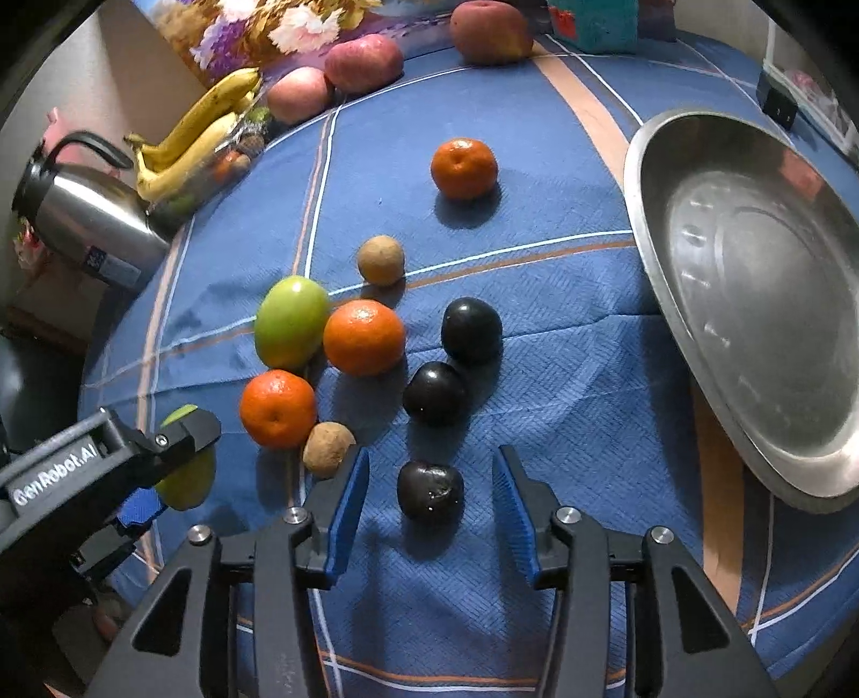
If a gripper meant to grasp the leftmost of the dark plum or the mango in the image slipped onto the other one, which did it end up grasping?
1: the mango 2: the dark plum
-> 2
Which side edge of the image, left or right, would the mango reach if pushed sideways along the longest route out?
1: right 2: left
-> 1
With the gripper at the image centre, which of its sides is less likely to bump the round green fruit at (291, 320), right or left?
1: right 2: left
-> 1
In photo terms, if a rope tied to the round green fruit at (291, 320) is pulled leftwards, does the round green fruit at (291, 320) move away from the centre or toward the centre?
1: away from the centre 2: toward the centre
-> 1
